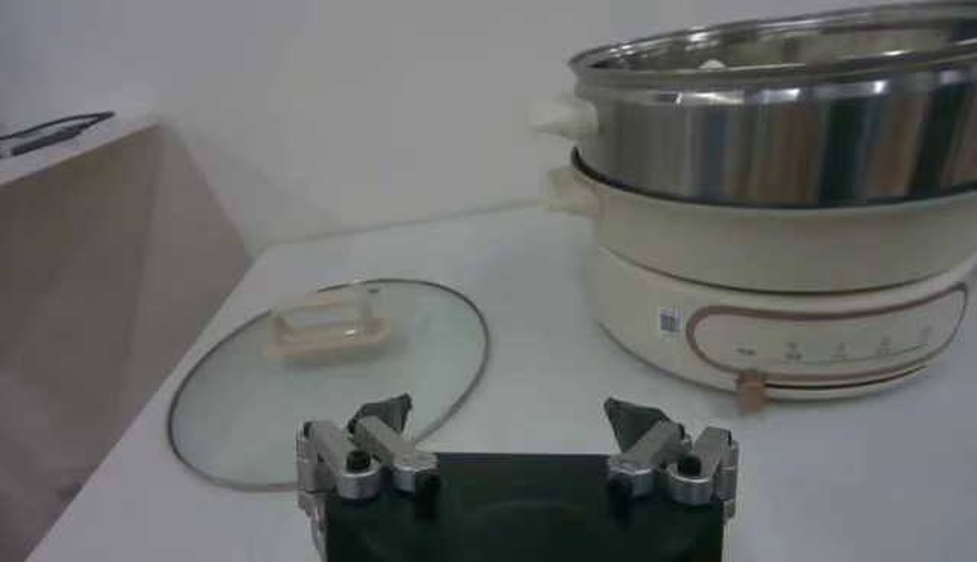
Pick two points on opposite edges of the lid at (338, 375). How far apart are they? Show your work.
Actual span ~ 27.9 cm
Endpoints: (169, 437), (485, 323)
Span in the image = sqrt((485 - 169)**2 + (437 - 323)**2) = 336 px
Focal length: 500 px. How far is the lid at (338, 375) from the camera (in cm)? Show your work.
Distance = focal length * actual span / span in the image = 500 * 27.9 / 336 = 41.5 cm
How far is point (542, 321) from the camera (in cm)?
47.6
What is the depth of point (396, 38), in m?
0.621
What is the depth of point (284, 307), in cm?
44.3
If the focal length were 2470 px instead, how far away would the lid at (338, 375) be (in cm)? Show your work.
Distance = focal length * actual span / span in the image = 2470 * 27.9 / 336 = 205.1 cm
